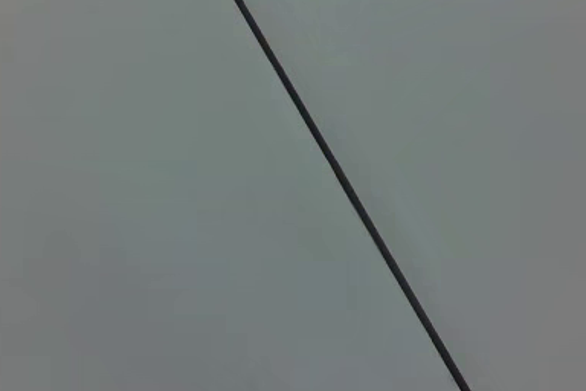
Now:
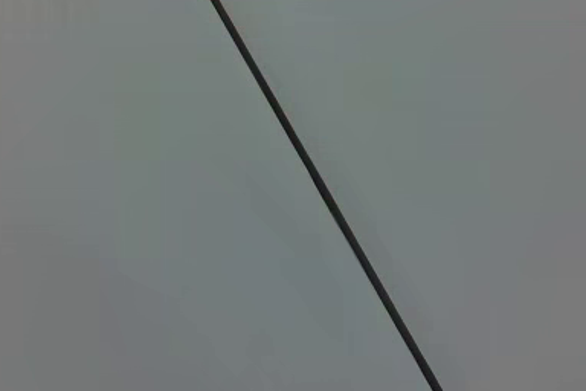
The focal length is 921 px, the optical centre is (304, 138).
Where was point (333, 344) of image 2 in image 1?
[358, 339]
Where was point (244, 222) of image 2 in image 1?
[270, 220]
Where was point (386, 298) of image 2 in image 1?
[410, 294]
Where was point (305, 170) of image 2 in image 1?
[330, 168]
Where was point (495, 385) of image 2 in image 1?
[517, 379]
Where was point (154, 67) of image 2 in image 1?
[181, 69]
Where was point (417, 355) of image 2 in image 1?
[440, 349]
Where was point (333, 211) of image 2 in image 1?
[357, 209]
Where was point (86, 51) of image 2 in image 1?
[114, 53]
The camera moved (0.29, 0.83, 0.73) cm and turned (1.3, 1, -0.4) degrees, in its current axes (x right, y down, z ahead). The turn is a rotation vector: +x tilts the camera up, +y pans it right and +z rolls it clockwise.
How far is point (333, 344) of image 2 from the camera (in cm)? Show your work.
Same point in image 1: (358, 339)
Lens distortion: small
With the camera's turn undone = (358, 339) rotated by (-1.3, -1, 0.4) degrees = (341, 361)
Parallax in y = 361 - 344 = 17 px
Pixels from centre = 361 - 138 = 223 px
Depth = (focal length * move down - pixels from centre * move ahead) / parallax = (921 * 0.83 - 223 * 0.73) / 17 = (764.43 - 162.79) / 17 = 601.64 / 17 = 35.4 cm
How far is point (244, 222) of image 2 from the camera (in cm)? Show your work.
Same point in image 1: (270, 220)
Lens distortion: small
With the camera's turn undone = (270, 220) rotated by (-1.3, -1, 0.4) degrees = (253, 241)
Parallax in y = 241 - 222 = 19 px
Pixels from centre = 241 - 138 = 103 px
Depth = (focal length * move down - pixels from centre * move ahead) / parallax = (921 * 0.83 - 103 * 0.73) / 19 = (764.43 - 75.19) / 19 = 689.24 / 19 = 36.3 cm
